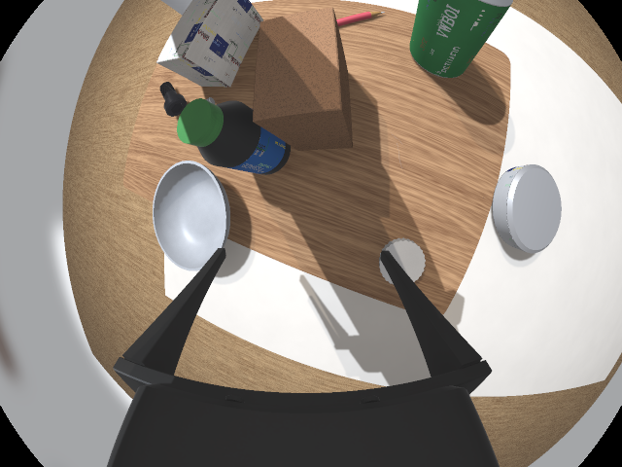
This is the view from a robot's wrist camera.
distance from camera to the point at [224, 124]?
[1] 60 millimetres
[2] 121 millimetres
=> 2
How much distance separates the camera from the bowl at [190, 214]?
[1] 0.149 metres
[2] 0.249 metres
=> 2
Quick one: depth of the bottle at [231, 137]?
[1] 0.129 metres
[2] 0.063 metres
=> 1
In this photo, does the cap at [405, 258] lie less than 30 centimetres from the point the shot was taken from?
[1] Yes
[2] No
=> 1
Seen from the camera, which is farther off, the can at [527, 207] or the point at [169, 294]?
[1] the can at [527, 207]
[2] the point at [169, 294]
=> 2
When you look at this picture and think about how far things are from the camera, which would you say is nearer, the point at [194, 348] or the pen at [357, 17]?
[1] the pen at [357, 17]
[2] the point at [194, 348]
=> 1
